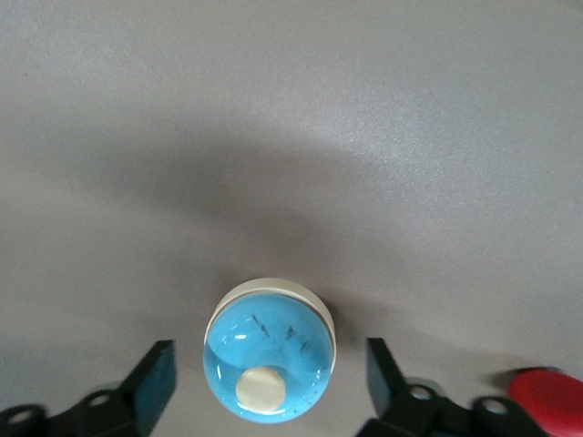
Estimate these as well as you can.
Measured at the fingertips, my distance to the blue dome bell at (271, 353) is 0.027 m.
